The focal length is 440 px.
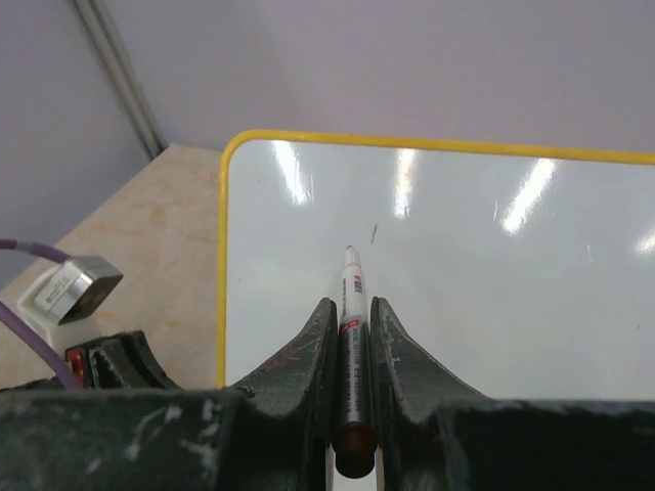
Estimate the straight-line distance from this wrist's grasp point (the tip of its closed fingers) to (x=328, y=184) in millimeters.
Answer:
138

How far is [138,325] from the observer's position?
508mm

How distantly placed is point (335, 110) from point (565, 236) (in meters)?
0.43

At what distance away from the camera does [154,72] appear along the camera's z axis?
2.307ft

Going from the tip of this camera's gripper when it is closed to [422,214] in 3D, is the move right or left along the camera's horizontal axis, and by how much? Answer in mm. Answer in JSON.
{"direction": "right", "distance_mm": 46}

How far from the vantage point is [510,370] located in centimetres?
26.1

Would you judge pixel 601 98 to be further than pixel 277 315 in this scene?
Yes

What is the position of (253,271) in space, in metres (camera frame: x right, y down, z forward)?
(-0.047, 0.017, 0.292)

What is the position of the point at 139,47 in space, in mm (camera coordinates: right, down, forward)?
(-277, -294, 682)

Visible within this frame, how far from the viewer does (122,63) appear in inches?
27.76

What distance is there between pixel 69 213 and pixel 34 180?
0.232ft

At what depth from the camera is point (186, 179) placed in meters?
0.70

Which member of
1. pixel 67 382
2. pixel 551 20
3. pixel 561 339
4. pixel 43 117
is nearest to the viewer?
pixel 561 339

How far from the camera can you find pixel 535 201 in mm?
243

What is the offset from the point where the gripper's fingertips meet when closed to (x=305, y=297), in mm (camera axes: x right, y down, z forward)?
(-24, 12, 138)

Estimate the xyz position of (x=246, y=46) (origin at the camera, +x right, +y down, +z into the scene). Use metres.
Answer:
(-0.107, -0.266, 0.602)

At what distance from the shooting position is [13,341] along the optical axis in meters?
0.52

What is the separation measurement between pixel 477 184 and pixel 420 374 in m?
0.19

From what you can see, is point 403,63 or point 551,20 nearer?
point 551,20

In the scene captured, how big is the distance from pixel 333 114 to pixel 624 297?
0.46 m

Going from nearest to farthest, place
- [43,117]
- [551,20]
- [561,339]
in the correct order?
[561,339], [551,20], [43,117]

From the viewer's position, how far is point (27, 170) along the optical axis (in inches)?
24.96

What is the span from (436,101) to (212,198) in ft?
1.12

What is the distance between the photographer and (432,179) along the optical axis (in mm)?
257

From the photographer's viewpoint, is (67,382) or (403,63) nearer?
(67,382)

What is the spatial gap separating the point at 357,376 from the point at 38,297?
0.28 m

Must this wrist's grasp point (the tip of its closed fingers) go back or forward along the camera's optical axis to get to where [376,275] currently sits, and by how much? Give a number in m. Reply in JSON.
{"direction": "forward", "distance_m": 0.125}
